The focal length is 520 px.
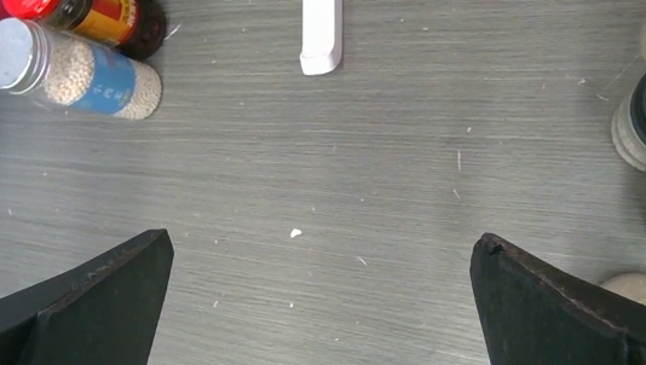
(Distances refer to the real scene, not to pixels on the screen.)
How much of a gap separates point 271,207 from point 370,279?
0.363 ft

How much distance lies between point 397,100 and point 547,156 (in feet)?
0.409

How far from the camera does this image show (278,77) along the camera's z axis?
0.476 meters

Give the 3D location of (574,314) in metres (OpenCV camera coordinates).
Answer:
(0.041, 0.022, 0.085)

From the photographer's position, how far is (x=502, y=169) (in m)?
0.398

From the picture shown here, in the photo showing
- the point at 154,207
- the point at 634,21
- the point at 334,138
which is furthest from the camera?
the point at 154,207

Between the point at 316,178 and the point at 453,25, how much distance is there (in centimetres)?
16.9

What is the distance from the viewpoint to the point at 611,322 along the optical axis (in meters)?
0.080

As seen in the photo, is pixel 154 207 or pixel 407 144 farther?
pixel 154 207

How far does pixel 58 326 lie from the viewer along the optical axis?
0.088 metres

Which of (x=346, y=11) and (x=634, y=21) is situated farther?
(x=346, y=11)

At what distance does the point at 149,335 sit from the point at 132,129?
0.443m

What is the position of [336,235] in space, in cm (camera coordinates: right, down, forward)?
(1.2, 4.5, 44.8)

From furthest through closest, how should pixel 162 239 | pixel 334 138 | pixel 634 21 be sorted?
pixel 334 138 > pixel 634 21 > pixel 162 239

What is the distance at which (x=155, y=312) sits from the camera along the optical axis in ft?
0.454

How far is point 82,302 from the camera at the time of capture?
0.318ft

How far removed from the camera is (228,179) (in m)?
0.492

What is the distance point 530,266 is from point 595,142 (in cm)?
31.0

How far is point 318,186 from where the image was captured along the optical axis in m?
0.456

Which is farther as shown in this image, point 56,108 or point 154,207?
point 56,108

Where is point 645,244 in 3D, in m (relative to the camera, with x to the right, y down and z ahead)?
(0.224, 0.043, 0.360)

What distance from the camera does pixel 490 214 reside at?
400mm

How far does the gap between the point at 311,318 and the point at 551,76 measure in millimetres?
274
